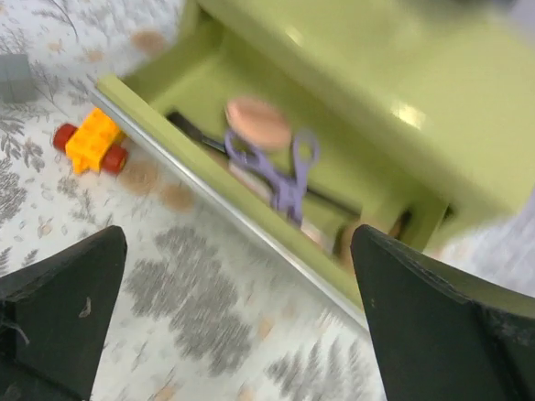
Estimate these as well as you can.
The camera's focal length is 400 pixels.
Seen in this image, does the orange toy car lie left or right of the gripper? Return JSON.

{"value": "left"}

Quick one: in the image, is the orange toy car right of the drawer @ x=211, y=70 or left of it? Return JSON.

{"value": "left"}

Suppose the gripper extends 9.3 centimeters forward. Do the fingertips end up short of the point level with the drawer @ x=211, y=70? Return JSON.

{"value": true}

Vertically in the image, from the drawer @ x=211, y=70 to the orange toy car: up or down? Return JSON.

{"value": "down"}

